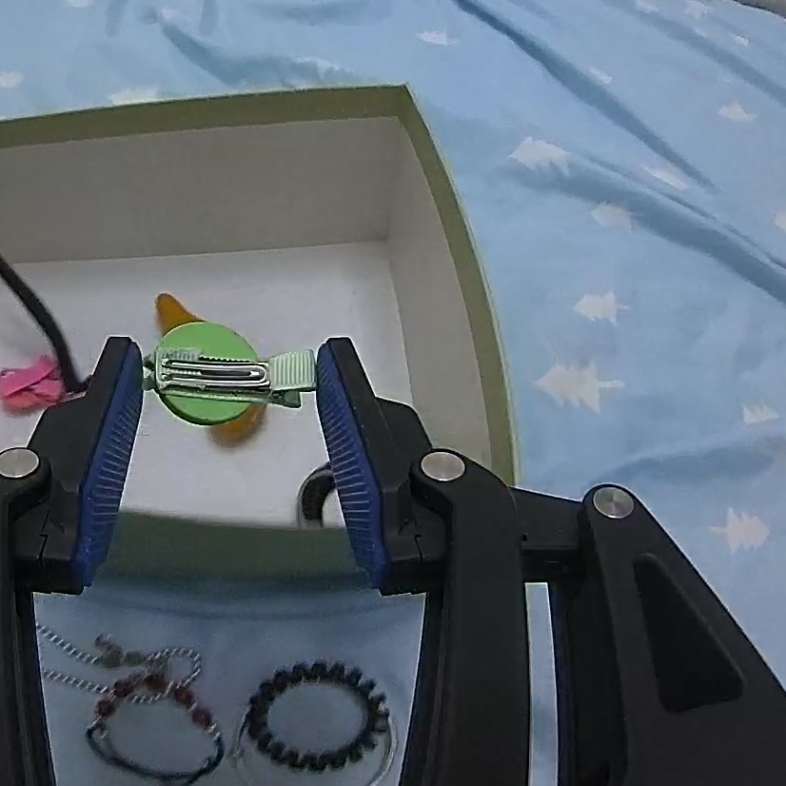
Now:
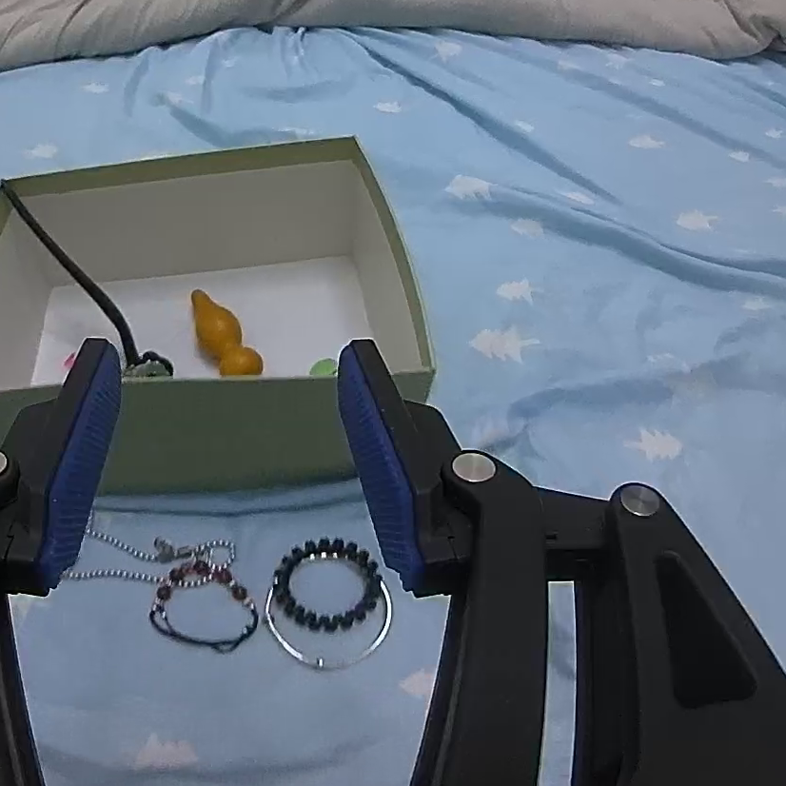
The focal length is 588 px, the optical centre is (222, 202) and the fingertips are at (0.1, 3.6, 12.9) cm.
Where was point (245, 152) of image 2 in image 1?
[256, 99]
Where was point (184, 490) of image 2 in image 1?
[137, 580]
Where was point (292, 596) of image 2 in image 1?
[270, 728]
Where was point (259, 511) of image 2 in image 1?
[235, 616]
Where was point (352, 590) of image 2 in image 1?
[348, 724]
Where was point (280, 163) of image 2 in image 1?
[301, 116]
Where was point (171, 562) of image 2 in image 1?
[118, 670]
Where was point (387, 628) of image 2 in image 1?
[387, 770]
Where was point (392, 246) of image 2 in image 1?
[451, 241]
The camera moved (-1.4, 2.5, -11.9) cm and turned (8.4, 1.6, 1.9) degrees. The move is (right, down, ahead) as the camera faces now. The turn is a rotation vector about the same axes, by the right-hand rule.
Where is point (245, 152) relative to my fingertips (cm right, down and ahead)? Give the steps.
Same point in image 1: (256, 99)
Lens distortion: small
Without the rotation = (256, 99) rotated by (-8.4, -1.6, -1.9) degrees = (237, 186)
Shift in y = 186 - 152 = 34 px
Pixels from centre = 186 - 202 = -16 px
Depth = (focal length · move down - pixels from centre · move ahead) / shift = (588 · 2.5 - (-16) · (-11.9)) / 34 = (1470 - 190.4) / 34 = 1279.6 / 34 = 37.6 cm
Right of the camera = (x - centre x) · depth / focal length = (245 - 222) · 37.6 / 588 = 1.5 cm
Down from the camera = (y - centre y) · depth / focal length = (152 - 202) · 37.6 / 588 = -3.2 cm
From the fingertips = (right, down, depth) - fingertips = (1.5, -3.2, 37.6) - (0.1, 3.6, 12.9) = (1.4, -6.8, 24.7) cm
Between the fingers? no
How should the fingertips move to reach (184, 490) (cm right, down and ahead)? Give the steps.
Same point in image 1: (137, 580)
Lens distortion: too large to triangulate
Estimated depth ≈ 29.8 cm
Right of the camera ≈ -2.1 cm
Down from the camera ≈ 16.0 cm
From the fingertips = (right, down, depth) - fingertips = (-2.1, 16.0, 29.8) - (0.1, 3.6, 12.9) = (-2.2, 12.4, 16.9) cm
Between the fingers? no
